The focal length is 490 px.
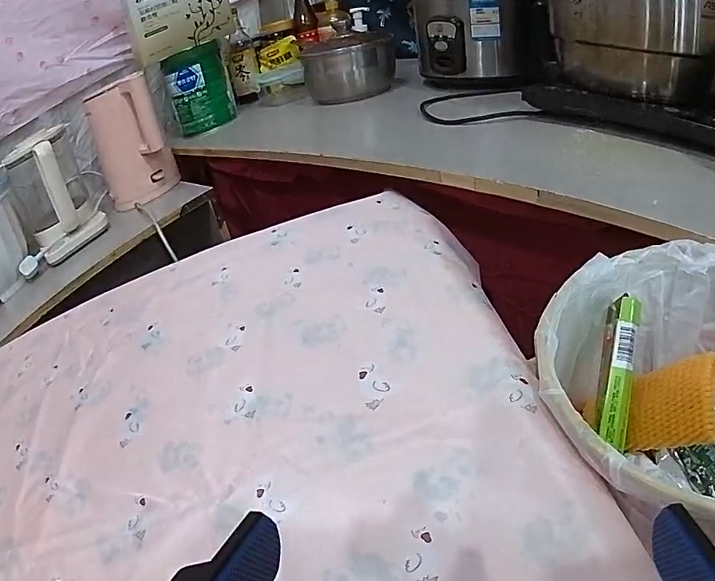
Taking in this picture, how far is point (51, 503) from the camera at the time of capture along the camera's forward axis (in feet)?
0.99

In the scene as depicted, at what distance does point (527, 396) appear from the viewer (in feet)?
0.90

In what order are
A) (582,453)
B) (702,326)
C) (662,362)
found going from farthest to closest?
(662,362) > (702,326) > (582,453)

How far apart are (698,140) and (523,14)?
1.308 ft

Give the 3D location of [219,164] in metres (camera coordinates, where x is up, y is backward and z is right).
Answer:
(0.241, -0.890, -0.268)

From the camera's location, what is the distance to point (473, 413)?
0.28 m

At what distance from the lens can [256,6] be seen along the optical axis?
1186mm

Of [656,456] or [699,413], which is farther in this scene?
[656,456]

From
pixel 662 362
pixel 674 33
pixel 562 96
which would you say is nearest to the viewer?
pixel 662 362

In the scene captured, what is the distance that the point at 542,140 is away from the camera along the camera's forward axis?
1.796 ft

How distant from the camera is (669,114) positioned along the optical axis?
0.48m

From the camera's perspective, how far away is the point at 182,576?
82 mm

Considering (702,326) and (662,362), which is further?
(662,362)

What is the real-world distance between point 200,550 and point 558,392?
22.8cm

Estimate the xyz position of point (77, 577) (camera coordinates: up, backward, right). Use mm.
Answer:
(-170, -244, -196)

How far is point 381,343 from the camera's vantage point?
350 millimetres

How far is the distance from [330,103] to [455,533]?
2.722 feet

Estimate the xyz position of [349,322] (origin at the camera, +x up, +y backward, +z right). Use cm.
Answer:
(-2.4, -37.8, -0.7)

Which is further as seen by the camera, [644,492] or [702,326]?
[702,326]

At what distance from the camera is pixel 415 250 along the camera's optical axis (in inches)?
17.23

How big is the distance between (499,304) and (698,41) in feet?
1.56

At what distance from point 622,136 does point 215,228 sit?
0.68m

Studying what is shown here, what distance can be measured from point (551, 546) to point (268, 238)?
426 millimetres
